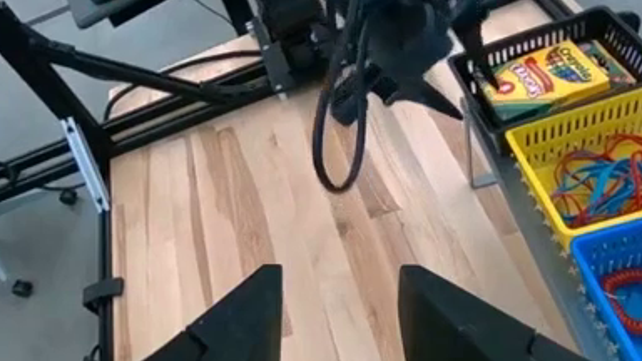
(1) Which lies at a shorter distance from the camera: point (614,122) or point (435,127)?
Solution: point (614,122)
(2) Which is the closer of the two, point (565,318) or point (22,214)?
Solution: point (565,318)
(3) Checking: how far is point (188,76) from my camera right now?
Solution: roughly 962 mm
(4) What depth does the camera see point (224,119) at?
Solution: roughly 885 mm
